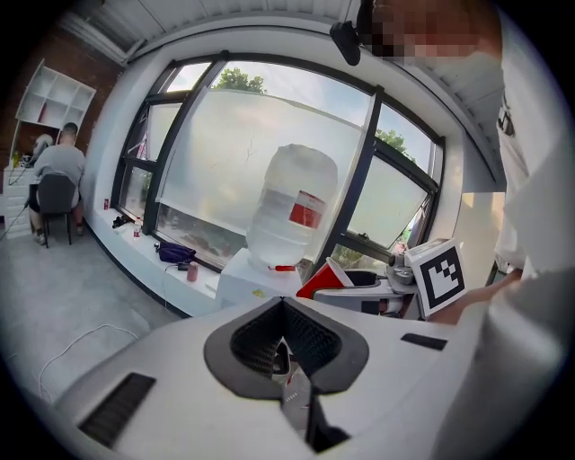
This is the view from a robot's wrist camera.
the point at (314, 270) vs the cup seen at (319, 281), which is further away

the point at (314, 270)

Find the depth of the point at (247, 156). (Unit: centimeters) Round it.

about 100 cm

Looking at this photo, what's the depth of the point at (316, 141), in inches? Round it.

about 38 in

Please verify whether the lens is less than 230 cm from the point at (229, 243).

yep

